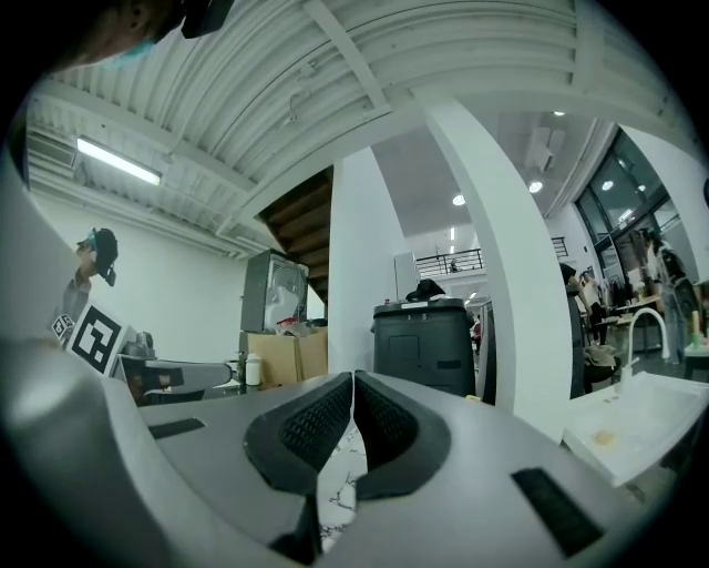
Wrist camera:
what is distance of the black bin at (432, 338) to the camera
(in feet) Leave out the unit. 2.5
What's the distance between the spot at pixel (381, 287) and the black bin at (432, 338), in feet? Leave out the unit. 3.0
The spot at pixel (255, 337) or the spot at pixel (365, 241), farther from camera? spot at pixel (365, 241)
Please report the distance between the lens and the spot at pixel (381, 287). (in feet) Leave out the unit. 5.3
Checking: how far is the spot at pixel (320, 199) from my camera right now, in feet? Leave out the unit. 5.9
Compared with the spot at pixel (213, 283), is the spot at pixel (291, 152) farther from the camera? no
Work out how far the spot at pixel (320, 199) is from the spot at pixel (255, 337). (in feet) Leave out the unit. 5.3
